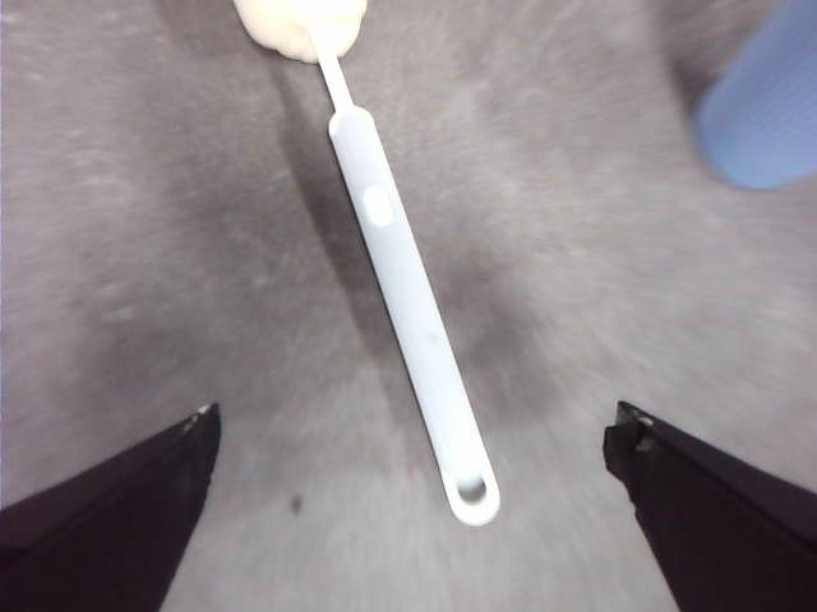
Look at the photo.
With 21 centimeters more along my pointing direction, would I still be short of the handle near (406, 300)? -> No
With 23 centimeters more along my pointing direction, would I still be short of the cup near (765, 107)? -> No
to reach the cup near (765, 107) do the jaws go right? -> Yes
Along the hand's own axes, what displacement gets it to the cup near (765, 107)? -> 14.2 centimeters to the right, then 6.5 centimeters up, then 13.6 centimeters forward
